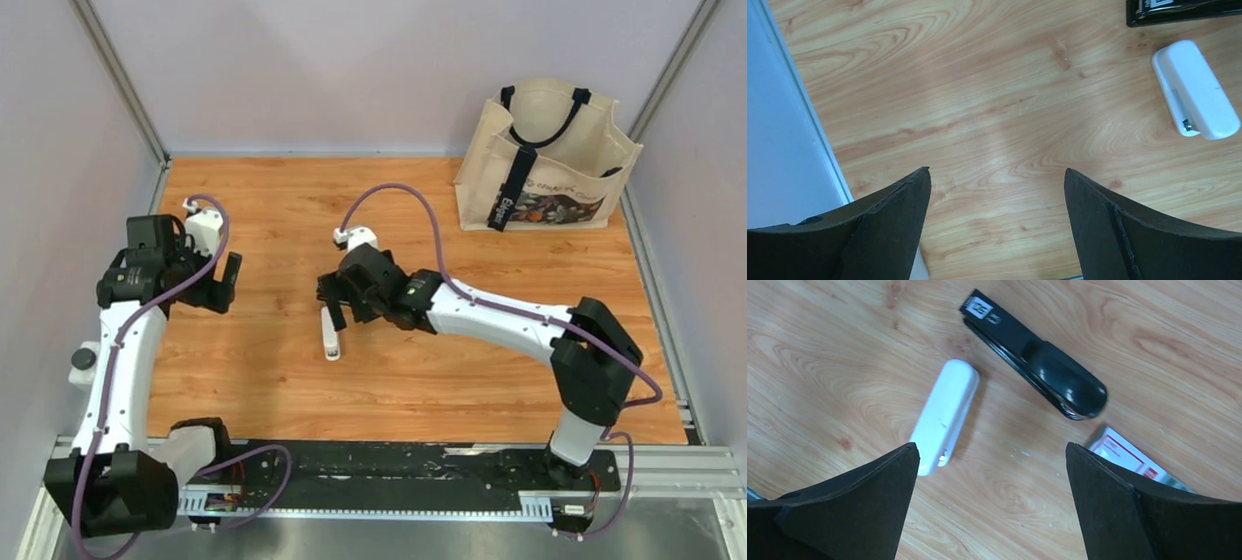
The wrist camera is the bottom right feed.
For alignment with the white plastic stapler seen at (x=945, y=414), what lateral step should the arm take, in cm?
left by 3.3 cm

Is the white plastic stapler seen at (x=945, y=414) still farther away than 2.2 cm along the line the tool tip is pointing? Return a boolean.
true

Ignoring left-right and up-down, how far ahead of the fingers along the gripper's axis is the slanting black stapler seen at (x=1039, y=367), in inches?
2.5 in

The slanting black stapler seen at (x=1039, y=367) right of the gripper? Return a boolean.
true

